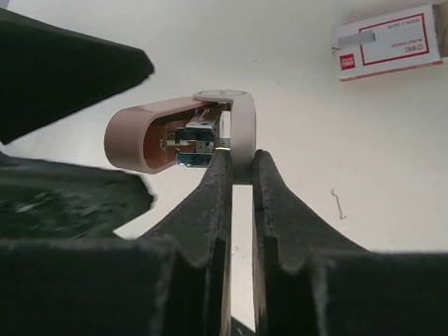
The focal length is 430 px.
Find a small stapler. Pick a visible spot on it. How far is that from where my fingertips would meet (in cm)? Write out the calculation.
Where the fingertips would meet: at (243, 159), depth ≈ 14.9 cm
Small stapler: at (167, 133), depth ≈ 15.2 cm
Forward = object depth - fingertip depth = 15.2 - 14.9 = 0.3 cm
Right of the fingertips ≈ -2.7 cm
Down from the fingertips ≈ -0.9 cm
Total distance = √(forward² + right² + down²) = √(0.3² + (-2.7)² + (-0.9)²) = 2.9 cm
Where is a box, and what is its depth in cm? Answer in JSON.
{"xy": [410, 39], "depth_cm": 26.8}
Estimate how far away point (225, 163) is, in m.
0.127
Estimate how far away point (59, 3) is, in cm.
54.7
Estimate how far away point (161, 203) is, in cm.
37.4
